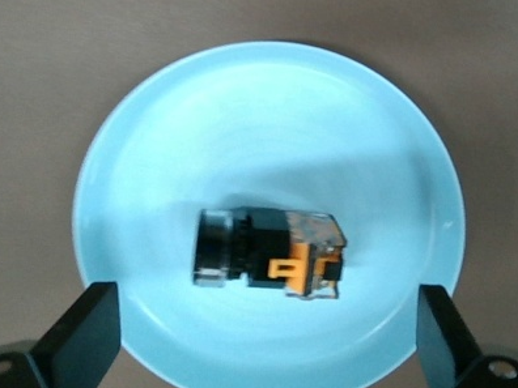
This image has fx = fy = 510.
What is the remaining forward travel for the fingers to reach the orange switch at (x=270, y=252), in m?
0.057 meters
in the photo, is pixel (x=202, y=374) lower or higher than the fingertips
lower
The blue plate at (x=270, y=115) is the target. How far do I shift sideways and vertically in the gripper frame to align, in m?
left: 0.004 meters, up: 0.057 meters
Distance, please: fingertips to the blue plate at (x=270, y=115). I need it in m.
0.102 meters
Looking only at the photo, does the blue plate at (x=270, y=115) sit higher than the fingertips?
yes
